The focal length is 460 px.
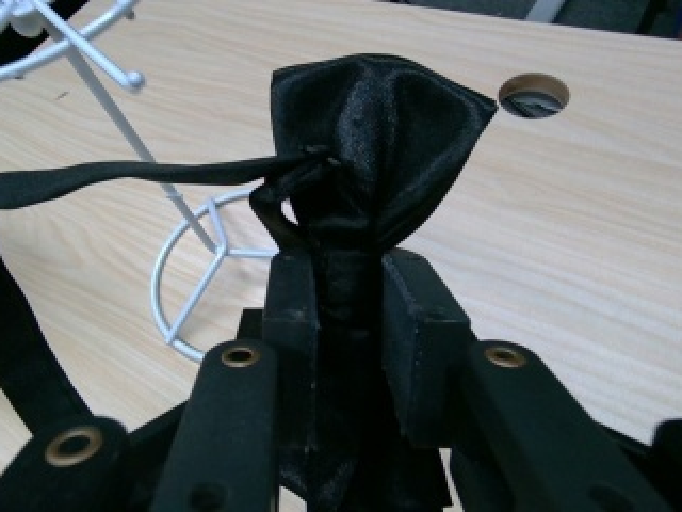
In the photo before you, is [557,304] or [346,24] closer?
[557,304]

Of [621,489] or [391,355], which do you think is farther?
[391,355]

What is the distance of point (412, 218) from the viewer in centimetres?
9.7

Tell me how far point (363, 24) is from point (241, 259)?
0.856 feet

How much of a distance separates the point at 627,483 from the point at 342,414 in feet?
0.169

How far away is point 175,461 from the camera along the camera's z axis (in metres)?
0.050

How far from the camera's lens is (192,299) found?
0.970 feet

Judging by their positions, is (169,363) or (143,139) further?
(143,139)

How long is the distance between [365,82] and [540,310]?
222 mm

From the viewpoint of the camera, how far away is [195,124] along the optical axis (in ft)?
1.338

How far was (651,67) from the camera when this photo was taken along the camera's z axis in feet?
1.155

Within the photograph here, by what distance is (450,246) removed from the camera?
30.6cm

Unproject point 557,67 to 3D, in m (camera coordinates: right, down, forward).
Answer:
(0.164, -0.144, 0.366)

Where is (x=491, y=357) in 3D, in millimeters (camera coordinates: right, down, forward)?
(23, 16, 74)

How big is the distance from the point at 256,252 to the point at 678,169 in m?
0.275

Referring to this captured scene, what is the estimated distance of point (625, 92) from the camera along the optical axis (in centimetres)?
34.5

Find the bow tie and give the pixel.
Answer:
(371, 137)

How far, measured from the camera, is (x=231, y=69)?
437mm
